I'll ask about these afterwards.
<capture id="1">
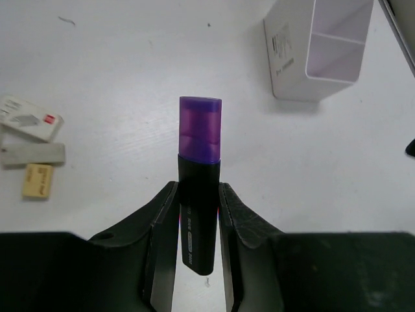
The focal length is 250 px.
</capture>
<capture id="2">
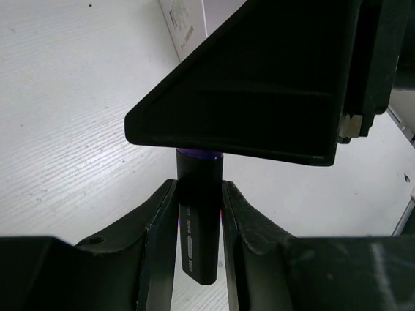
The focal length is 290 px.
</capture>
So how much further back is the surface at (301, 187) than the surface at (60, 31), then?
7.1 cm behind.

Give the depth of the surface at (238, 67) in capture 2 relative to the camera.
About 10.3 cm from the camera.

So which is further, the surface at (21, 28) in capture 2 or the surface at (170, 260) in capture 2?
The surface at (21, 28) in capture 2 is the more distant one.

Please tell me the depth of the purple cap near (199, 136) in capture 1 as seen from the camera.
It's roughly 12.7 cm from the lens.

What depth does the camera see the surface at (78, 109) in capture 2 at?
I'd estimate 29.8 cm.

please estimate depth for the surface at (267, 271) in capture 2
Estimated at 4.3 cm.

